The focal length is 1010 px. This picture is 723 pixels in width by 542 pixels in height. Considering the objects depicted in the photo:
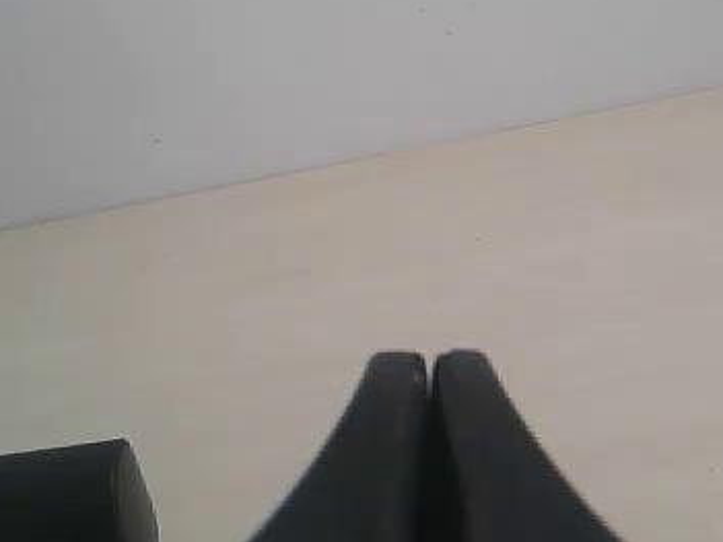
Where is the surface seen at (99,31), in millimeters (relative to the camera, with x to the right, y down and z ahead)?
(-169, -155, 657)

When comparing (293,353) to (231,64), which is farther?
(231,64)

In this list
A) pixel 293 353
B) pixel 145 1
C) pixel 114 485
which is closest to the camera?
pixel 114 485

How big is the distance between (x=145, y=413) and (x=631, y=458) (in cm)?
23.3

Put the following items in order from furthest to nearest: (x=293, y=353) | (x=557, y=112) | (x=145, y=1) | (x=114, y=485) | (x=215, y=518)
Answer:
1. (x=557, y=112)
2. (x=145, y=1)
3. (x=293, y=353)
4. (x=215, y=518)
5. (x=114, y=485)

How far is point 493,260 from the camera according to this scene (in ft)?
1.883

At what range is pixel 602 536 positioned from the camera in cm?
8.1

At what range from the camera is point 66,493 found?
14.16 inches

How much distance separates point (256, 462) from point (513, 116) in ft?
1.147

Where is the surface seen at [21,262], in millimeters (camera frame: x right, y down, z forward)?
(-219, -7, 681)

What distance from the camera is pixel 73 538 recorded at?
36.4 centimetres

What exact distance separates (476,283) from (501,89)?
20.0 centimetres

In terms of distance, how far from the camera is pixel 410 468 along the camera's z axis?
0.303ft

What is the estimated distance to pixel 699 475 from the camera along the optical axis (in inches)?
16.09

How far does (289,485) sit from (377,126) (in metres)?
0.327

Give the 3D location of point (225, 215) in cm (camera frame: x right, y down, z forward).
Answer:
(-9.1, -3.7, 68.5)

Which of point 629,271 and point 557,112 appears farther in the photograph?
point 557,112

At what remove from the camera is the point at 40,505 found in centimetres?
36.0

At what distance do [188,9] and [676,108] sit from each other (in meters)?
0.344

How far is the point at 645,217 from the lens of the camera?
58.3 cm

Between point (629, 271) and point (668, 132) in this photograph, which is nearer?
point (629, 271)

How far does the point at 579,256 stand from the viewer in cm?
56.1
